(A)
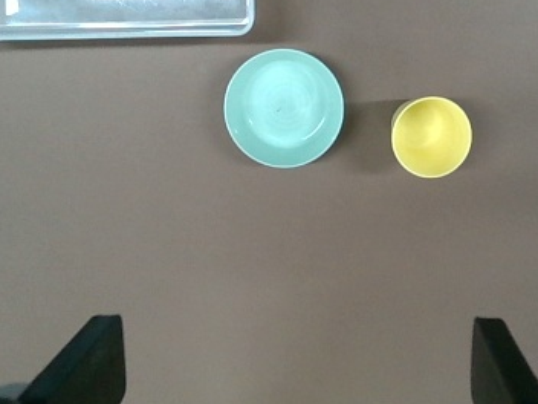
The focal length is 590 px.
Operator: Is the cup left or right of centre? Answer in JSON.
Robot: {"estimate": "right"}
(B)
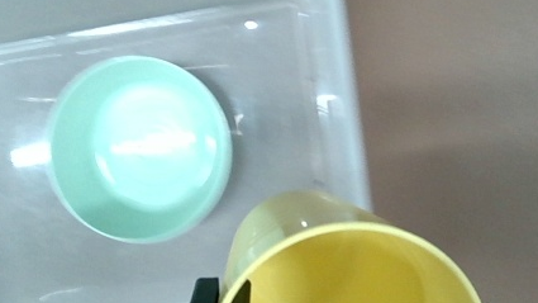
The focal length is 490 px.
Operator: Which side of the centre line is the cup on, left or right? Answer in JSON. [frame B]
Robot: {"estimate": "left"}
